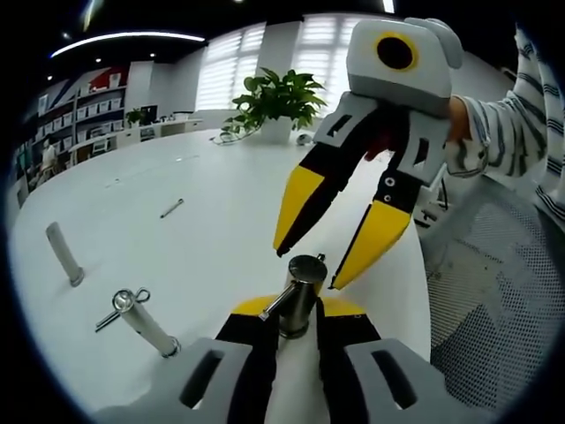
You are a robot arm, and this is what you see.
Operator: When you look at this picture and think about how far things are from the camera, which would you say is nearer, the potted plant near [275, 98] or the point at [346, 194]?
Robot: point at [346, 194]
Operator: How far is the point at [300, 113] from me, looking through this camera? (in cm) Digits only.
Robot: 73.5
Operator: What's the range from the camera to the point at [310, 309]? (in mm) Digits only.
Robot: 101
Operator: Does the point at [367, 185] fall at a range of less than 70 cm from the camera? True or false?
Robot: True.
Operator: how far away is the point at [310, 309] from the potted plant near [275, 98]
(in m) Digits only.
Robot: 0.791
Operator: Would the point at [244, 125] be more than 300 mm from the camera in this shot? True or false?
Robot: True.
